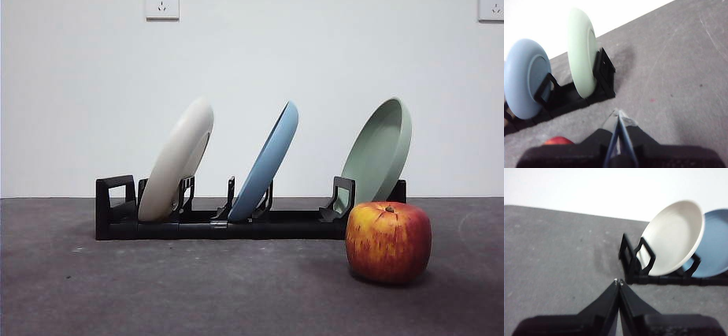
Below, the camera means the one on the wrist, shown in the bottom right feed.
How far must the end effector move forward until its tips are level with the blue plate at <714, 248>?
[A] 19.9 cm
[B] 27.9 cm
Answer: [B]
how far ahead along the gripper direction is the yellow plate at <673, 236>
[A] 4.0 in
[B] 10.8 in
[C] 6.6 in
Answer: [B]
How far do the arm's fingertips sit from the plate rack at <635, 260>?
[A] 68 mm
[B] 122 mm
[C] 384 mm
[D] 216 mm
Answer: [D]
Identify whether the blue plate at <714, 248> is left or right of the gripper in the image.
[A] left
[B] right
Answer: [B]
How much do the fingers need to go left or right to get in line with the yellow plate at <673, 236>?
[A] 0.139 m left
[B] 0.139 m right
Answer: [B]
